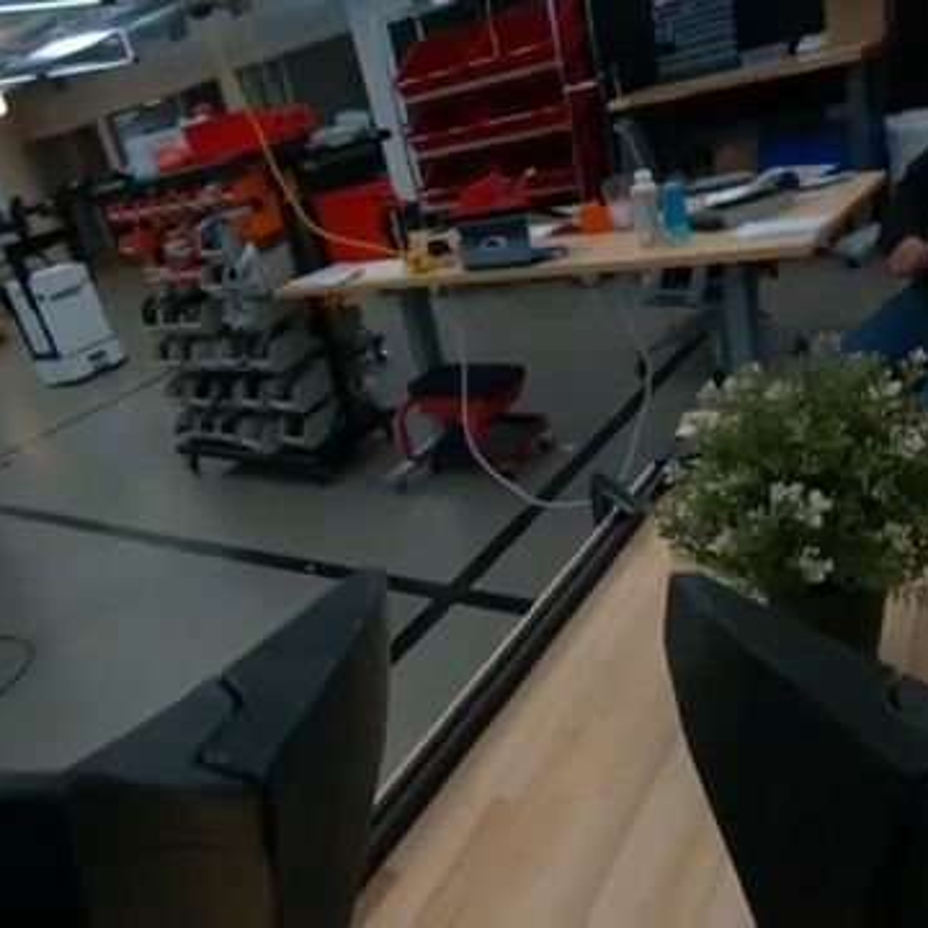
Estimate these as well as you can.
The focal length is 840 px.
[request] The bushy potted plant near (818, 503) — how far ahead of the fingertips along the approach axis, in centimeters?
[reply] Roughly 33.4 cm
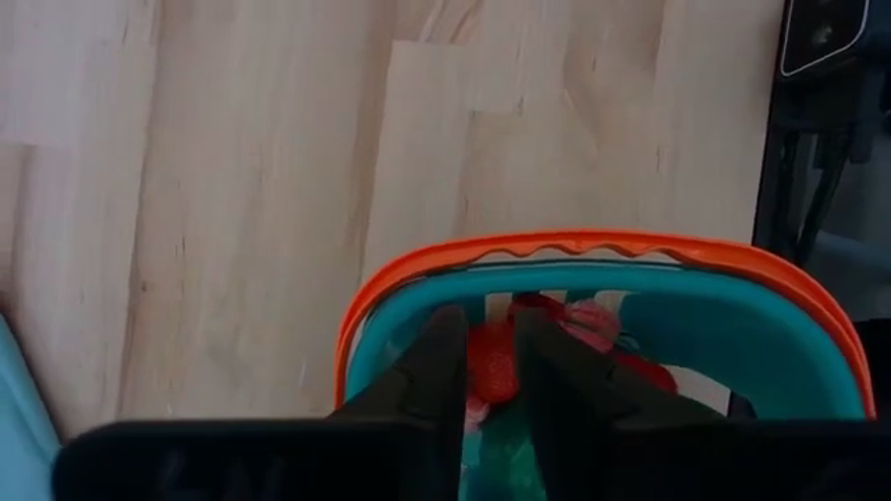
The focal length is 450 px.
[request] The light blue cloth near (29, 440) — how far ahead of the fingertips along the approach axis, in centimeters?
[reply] Roughly 10.6 cm
